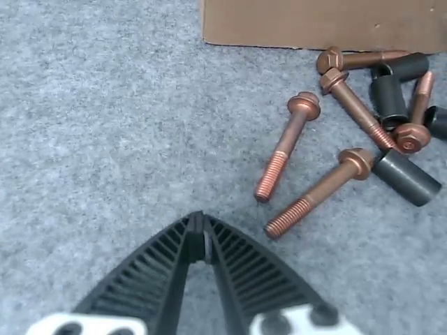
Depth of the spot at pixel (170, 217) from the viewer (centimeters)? Around 16.7 centimeters.
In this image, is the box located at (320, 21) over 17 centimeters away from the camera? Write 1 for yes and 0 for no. 1
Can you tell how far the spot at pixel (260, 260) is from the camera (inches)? Around 3.9 inches.
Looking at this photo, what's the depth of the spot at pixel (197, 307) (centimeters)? Around 15.0 centimeters.
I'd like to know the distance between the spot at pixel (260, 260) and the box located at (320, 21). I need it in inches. Around 7.0 inches.
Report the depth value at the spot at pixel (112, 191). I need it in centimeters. Around 17.0 centimeters.
